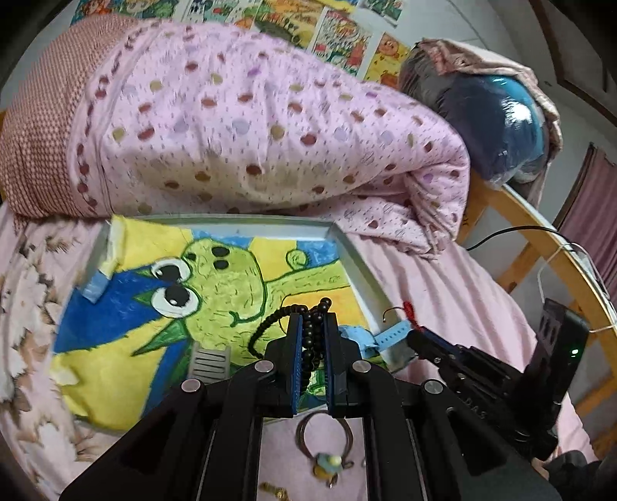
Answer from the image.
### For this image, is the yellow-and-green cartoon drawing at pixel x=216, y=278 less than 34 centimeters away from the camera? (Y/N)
Y

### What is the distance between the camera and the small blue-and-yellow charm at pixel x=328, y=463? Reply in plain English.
From the viewpoint of this photo, the small blue-and-yellow charm at pixel x=328, y=463 is 14.0 centimeters away.

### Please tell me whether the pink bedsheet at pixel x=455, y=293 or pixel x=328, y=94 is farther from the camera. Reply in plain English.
Of the pink bedsheet at pixel x=455, y=293 and pixel x=328, y=94, the camera is farther from the pink bedsheet at pixel x=455, y=293.

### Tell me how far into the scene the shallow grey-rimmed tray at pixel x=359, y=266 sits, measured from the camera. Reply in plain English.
Seen from the camera, the shallow grey-rimmed tray at pixel x=359, y=266 lies at a depth of 33.3 centimeters.

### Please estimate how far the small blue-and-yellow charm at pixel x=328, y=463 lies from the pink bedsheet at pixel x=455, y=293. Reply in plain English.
A straight line from the small blue-and-yellow charm at pixel x=328, y=463 to the pink bedsheet at pixel x=455, y=293 would be 35.5 centimeters long.

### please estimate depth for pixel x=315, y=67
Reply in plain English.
Pixel x=315, y=67 lies at roughly 29.2 centimeters from the camera.

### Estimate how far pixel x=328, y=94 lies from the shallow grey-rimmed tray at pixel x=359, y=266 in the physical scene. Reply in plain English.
distance from the shallow grey-rimmed tray at pixel x=359, y=266 to pixel x=328, y=94 is roughly 24.9 centimeters

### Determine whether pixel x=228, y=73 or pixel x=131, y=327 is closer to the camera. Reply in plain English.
Comparing pixel x=228, y=73 with pixel x=131, y=327, the nearer to the camera is pixel x=131, y=327.

